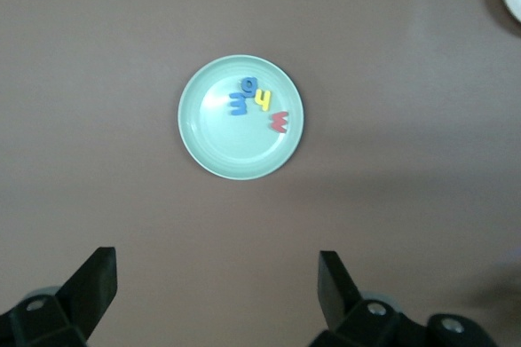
* **forward distance from the fingertips along the gripper's pointing direction to the pale mint-green round plate @ (243, 146) (mm):** 411
* **TCP correction for the pale mint-green round plate @ (243, 146) (mm; positive means right and up):** 16, 11
